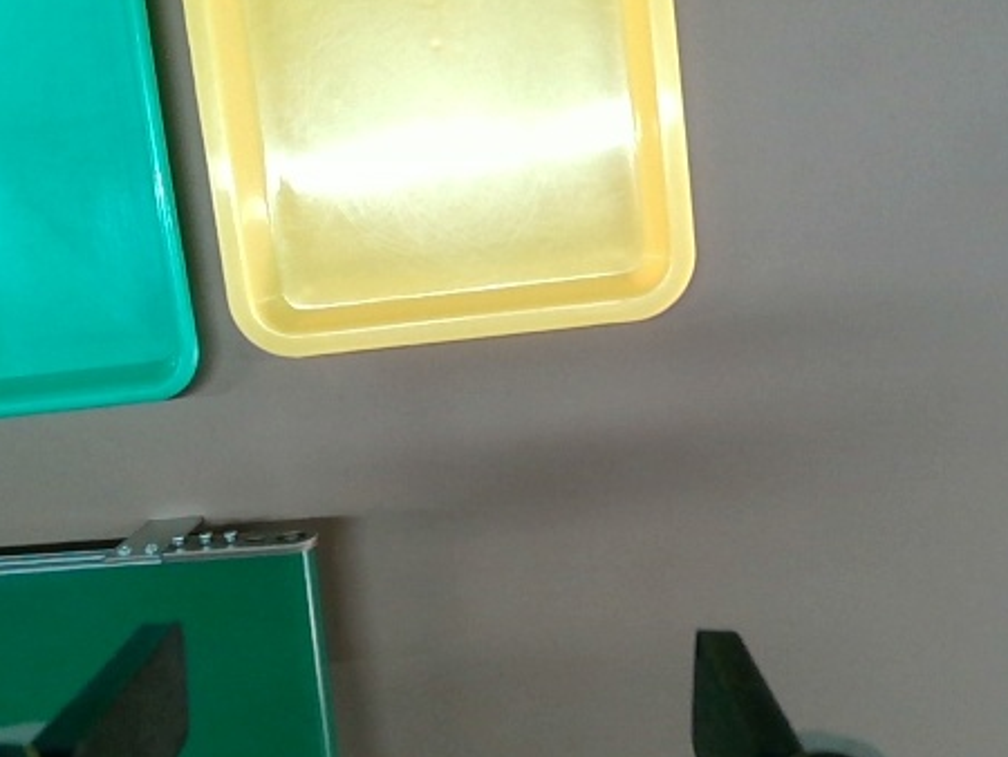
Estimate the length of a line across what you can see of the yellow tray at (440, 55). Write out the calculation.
Physical span ≈ 26.3 cm
Opposite edges: (194, 78), (672, 34)
Apparent span = √((672 - 194)² + (78 - 34)²) = 480 px
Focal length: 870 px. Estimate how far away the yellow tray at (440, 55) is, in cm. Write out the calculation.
Depth = focal length × physical span / apparent span = 870 × 26.3 / 480 = 47.7 cm
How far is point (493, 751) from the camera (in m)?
0.552
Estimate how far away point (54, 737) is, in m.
0.114
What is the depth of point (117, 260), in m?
0.516
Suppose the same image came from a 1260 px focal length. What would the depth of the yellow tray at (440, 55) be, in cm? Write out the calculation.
Depth = focal length × physical span / apparent span = 1260 × 26.3 / 480 = 69.0 cm
